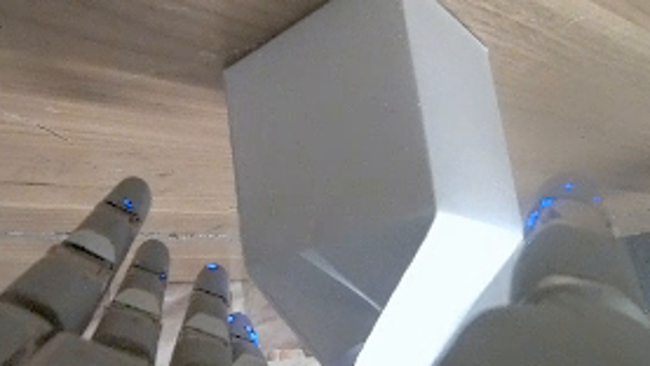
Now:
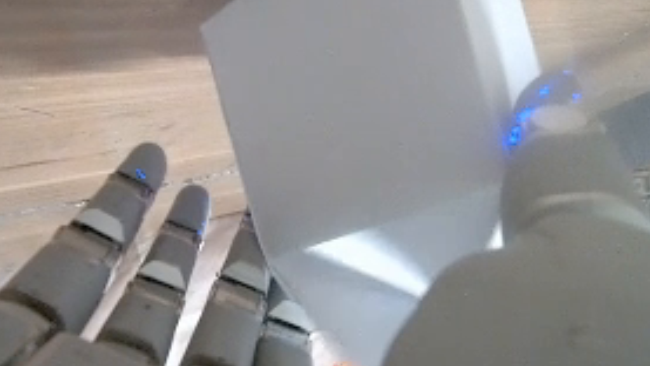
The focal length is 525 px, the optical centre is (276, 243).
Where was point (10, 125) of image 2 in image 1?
[26, 141]
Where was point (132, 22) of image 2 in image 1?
[156, 70]
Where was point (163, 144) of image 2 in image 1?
[154, 187]
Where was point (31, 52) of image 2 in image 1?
[64, 78]
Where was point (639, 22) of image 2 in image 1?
[593, 167]
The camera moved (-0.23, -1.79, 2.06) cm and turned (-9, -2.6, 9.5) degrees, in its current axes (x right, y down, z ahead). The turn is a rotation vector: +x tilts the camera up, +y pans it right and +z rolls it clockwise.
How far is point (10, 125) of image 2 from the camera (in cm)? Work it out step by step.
Match in image 1: (26, 141)
Lens distortion: small, but non-square pixels can throw off triangulation
Depth ≈ 23.0 cm
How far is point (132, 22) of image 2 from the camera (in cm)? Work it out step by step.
Match in image 1: (156, 70)
Lens distortion: small, but non-square pixels can throw off triangulation
Depth ≈ 17.6 cm
